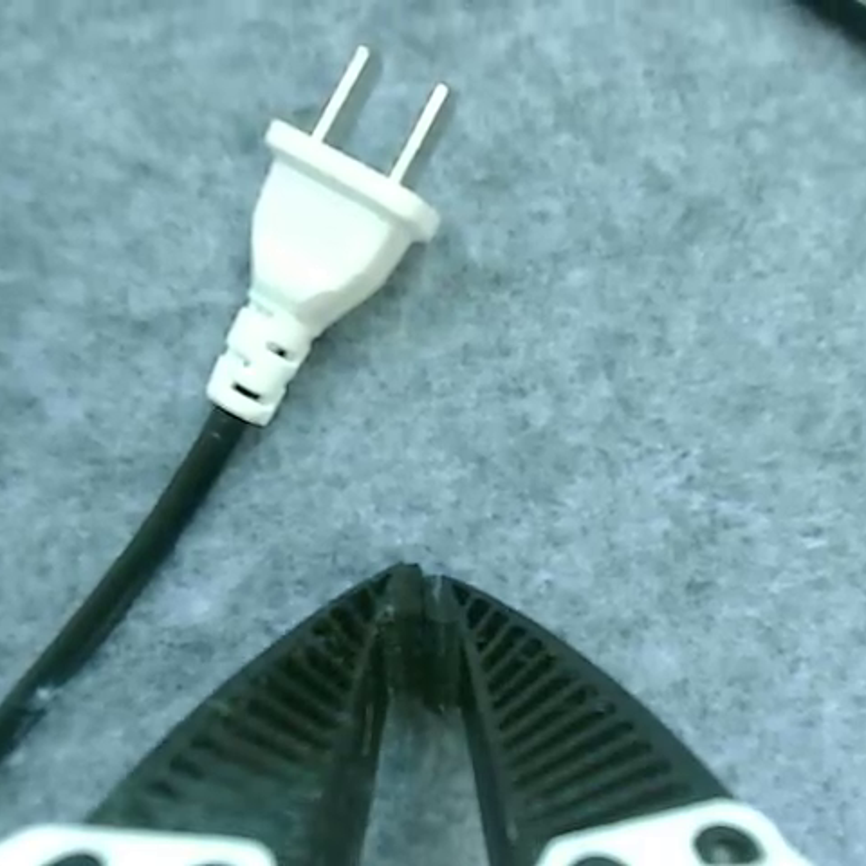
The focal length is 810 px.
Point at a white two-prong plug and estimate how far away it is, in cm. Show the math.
Location: (334, 221)
Opposite edges: (253, 222), (401, 257)
Apparent size = √((401 − 253)² + (257 − 222)²) = 152 px
True size ≈ 2.0 cm
Distance from the camera = focal length × true size / apparent size = 810 × 2.0 / 152 = 10.7 cm
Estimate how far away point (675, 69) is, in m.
0.124
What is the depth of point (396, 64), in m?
0.122
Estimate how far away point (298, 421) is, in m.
0.120
